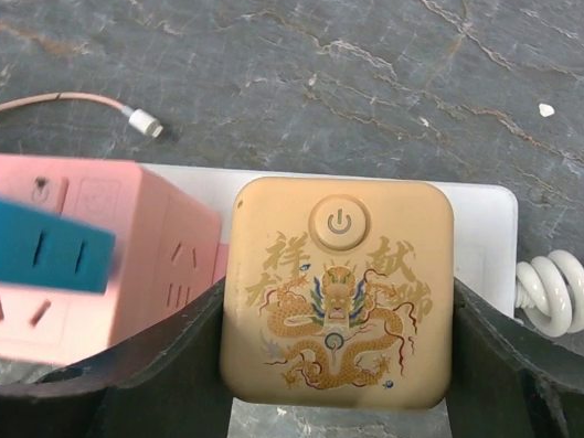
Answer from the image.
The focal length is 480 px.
depth separation the spot at (295, 370) to the spot at (149, 102)	0.149 m
the spot at (392, 344) distance from lens	0.106 m
the spot at (336, 191) depth estimate	0.117 m
the spot at (186, 292) camera range	0.179 m
